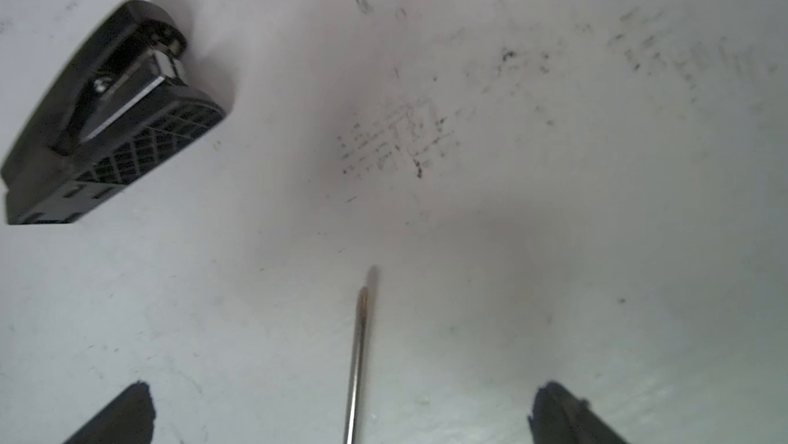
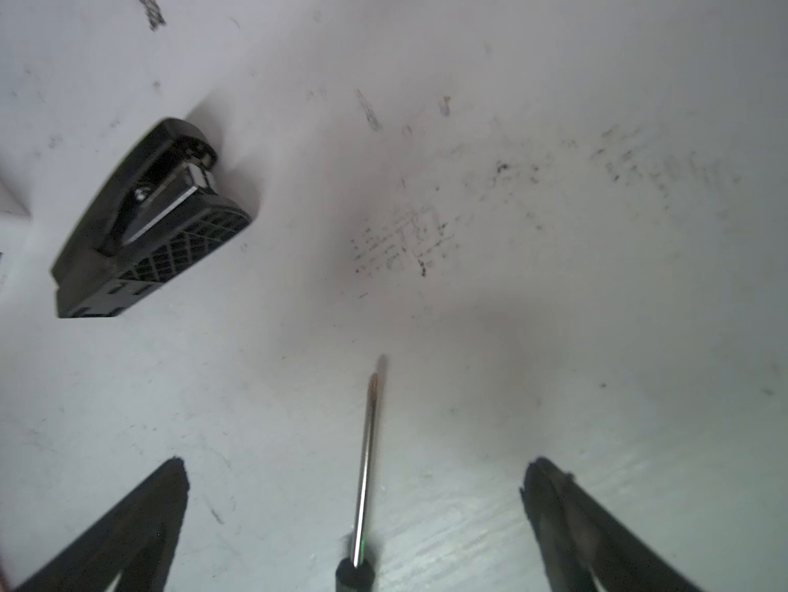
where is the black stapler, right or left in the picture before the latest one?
left

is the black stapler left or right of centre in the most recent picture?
left

